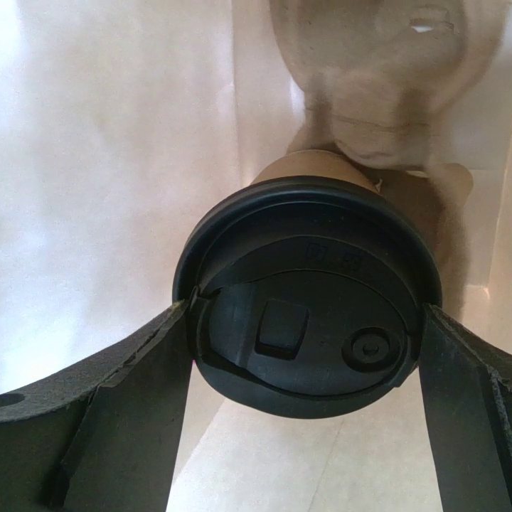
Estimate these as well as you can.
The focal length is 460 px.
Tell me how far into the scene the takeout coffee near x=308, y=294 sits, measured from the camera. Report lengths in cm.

13.3 cm

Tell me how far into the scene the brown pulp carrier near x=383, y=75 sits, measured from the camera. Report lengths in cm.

21.9 cm

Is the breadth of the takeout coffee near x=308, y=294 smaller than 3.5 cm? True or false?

False

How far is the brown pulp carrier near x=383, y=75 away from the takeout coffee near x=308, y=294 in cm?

13.5 cm

